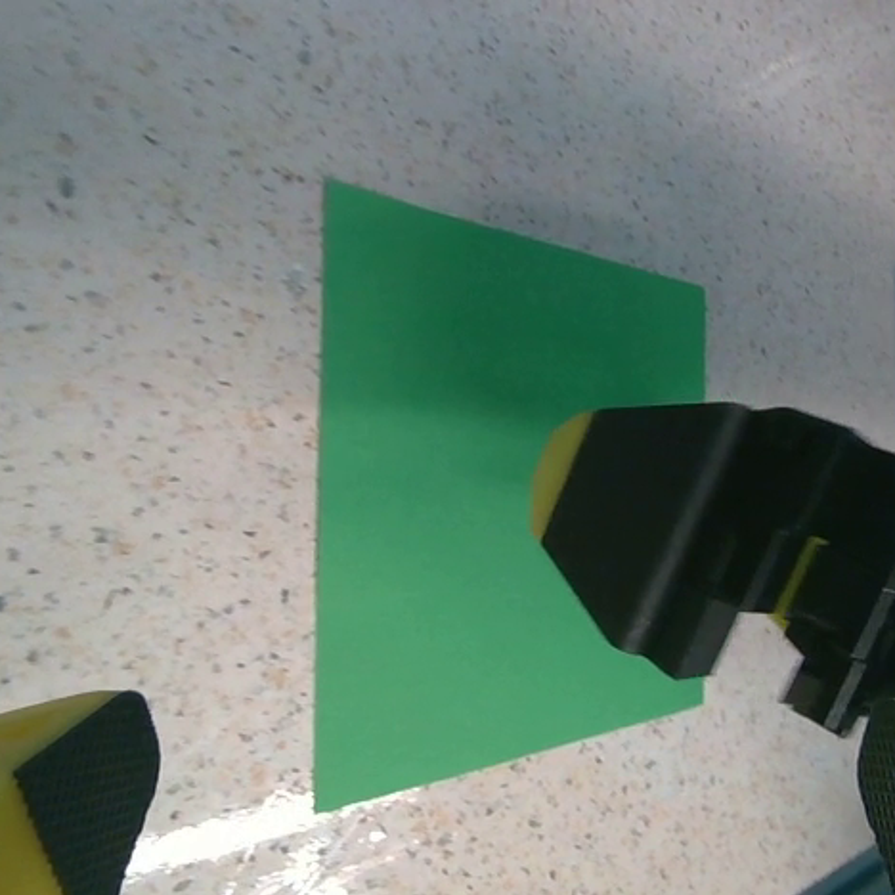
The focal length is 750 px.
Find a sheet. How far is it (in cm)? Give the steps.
Position in the image: (438, 576)
Edges: (508, 759), (511, 233)
Size in pixels = sqrt((511 - 508)**2 + (759 - 233)**2) = 526 px
Actual size ~ 19.6 cm
Distance from the camera = focal length * actual size / size in pixels = 750 * 19.6 / 526 = 27.9 cm
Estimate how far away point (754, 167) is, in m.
0.384
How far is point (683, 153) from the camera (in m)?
0.347
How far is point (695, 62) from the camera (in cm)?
35.4
